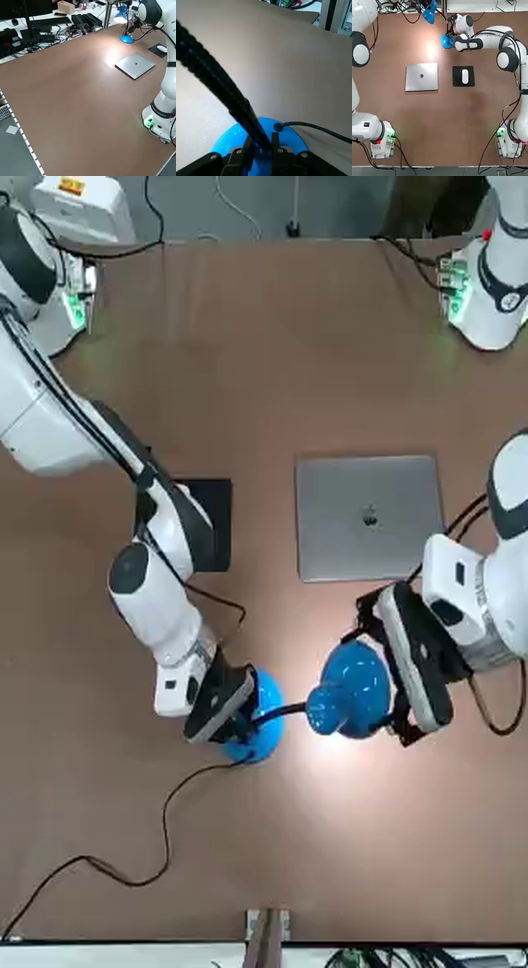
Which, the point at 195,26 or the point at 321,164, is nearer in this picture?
the point at 321,164

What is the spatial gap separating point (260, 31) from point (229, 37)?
6.9cm

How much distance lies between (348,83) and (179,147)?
0.272 meters

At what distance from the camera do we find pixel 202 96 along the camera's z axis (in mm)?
255

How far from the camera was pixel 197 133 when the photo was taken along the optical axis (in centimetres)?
22.2

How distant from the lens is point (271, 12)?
0.334 meters

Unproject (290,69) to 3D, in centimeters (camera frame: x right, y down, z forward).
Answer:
(4.5, -3.1, 24.2)

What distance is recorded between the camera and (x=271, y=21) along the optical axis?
0.317 meters

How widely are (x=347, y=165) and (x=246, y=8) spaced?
38.5cm

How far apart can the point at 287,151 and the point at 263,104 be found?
0.388ft

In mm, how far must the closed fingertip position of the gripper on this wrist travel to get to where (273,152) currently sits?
49

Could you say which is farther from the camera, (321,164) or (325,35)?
(325,35)

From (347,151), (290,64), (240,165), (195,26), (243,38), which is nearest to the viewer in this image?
(240,165)

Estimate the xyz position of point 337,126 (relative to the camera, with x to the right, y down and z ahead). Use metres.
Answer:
(0.098, 0.051, 0.183)

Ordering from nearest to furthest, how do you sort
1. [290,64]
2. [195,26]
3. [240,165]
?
[240,165] < [290,64] < [195,26]

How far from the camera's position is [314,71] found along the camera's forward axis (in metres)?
0.231

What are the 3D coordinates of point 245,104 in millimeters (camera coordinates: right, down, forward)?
(-9, 8, 73)

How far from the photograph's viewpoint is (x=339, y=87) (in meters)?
0.207

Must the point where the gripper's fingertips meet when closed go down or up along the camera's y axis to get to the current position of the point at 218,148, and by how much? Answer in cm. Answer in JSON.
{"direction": "down", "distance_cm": 2.4}

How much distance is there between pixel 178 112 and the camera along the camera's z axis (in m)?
0.248

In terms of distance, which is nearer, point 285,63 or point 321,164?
point 321,164

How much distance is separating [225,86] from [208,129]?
0.608 feet

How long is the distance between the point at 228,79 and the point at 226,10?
1.260 feet

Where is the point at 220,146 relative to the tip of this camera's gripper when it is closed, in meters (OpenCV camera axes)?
(-0.058, 0.022, 0.034)

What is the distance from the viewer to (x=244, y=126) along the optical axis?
0.087 m

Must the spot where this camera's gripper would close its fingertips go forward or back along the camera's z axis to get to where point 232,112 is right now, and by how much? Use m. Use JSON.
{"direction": "back", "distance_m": 0.084}

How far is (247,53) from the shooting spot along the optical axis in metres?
0.283
